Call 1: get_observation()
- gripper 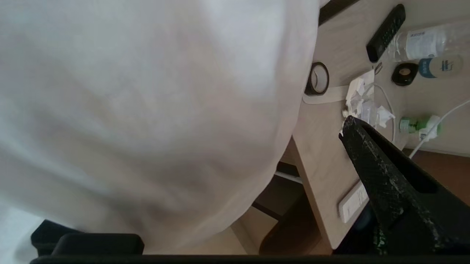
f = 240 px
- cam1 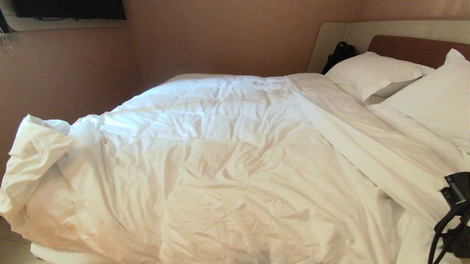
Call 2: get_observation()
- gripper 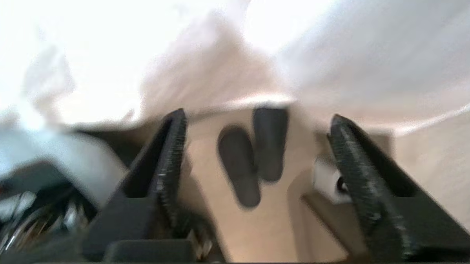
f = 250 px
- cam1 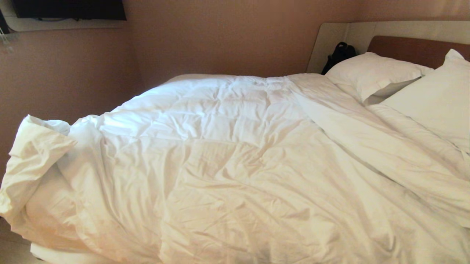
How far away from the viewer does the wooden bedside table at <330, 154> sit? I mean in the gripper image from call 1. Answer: 0.464 meters
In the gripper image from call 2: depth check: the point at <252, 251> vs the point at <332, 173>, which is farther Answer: the point at <252, 251>
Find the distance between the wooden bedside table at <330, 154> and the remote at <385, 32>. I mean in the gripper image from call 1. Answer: 0.299 meters
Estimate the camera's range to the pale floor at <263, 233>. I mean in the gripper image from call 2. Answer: 0.905 meters
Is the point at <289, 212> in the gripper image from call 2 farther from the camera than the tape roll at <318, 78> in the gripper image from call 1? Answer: yep
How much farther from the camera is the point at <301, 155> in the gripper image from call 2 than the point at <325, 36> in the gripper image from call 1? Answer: 0.420 meters
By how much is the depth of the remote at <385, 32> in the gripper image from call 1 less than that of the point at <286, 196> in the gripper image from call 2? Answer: 0.358 meters
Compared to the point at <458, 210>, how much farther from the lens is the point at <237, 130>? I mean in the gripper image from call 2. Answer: 0.460 meters
